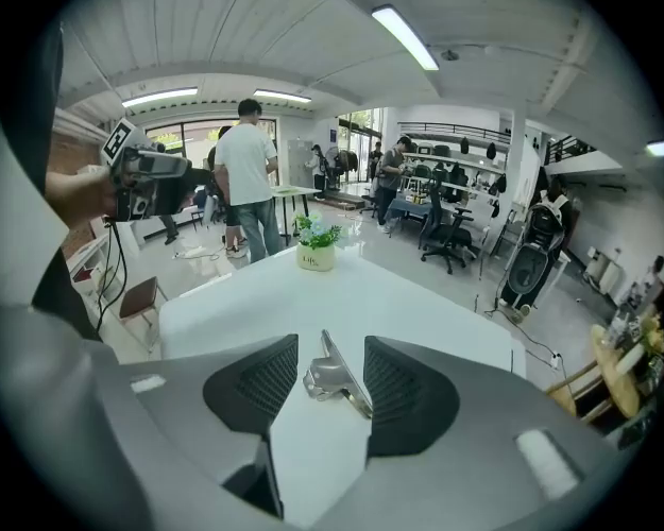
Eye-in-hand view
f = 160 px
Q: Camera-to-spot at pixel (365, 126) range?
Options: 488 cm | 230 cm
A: 488 cm
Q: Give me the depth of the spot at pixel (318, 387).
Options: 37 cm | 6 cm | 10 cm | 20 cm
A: 20 cm
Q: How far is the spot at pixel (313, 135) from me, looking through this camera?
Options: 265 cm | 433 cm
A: 433 cm
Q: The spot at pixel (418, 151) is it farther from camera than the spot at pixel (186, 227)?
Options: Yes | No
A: No
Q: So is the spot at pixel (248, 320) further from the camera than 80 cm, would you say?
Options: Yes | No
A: No
